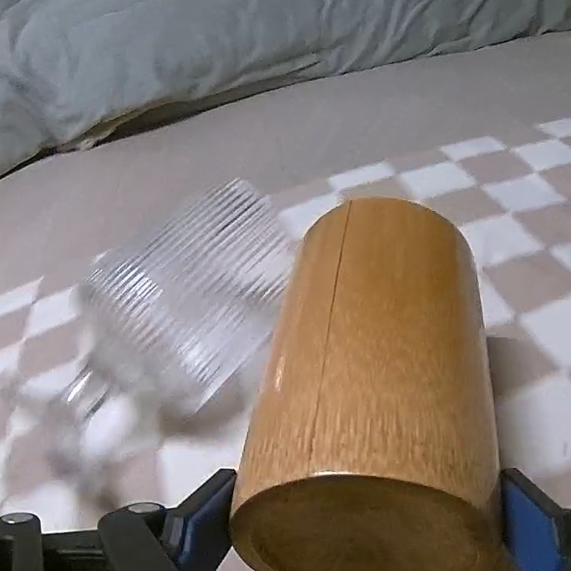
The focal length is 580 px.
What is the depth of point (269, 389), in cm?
14.4
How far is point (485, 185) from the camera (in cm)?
33.5
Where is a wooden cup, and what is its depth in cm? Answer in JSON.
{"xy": [368, 491], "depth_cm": 11.8}
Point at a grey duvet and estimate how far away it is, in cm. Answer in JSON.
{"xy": [199, 3], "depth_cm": 75.4}
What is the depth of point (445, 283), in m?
0.166
